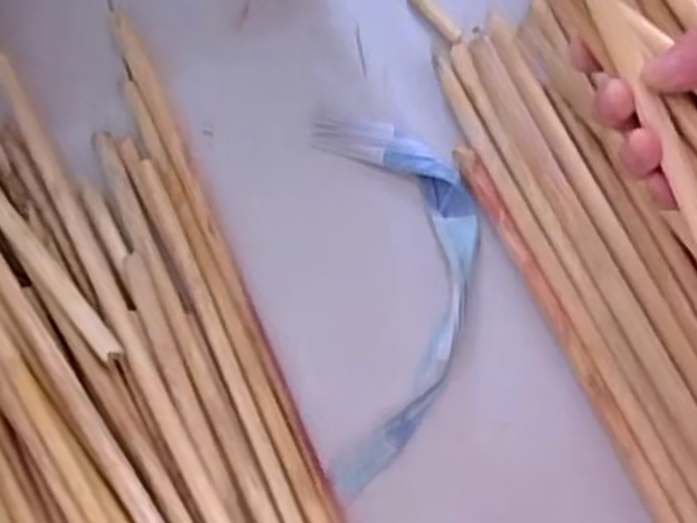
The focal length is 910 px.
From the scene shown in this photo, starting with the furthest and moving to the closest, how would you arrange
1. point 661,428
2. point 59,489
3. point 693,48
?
point 661,428 → point 59,489 → point 693,48

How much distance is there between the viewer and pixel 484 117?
0.529m

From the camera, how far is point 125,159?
1.712 feet

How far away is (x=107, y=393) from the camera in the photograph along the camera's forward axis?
45.9 cm

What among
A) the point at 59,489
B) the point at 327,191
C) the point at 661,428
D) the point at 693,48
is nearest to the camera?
the point at 693,48

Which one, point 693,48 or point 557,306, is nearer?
point 693,48

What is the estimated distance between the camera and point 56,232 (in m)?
0.503

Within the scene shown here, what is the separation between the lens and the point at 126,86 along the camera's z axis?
53.8 centimetres

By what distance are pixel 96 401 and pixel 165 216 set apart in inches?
4.33

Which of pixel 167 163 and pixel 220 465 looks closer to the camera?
pixel 220 465

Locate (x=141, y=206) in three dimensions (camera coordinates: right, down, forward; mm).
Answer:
(-114, -30, 510)

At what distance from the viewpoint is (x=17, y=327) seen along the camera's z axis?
1.523 ft

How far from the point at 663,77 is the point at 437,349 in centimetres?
20.8

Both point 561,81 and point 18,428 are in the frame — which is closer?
point 18,428

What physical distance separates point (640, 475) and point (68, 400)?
297 mm

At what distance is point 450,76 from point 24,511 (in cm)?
32.6

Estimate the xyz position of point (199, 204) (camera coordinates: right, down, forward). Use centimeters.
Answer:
(-8.3, -3.2, 51.5)

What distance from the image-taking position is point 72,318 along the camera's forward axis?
472 millimetres

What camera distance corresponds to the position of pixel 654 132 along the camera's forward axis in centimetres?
35.0

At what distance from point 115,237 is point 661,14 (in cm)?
30.2

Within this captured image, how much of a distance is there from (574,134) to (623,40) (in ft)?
0.534

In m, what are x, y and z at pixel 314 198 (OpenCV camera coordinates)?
(-0.023, -0.043, 0.618)

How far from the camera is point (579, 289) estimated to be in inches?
19.65
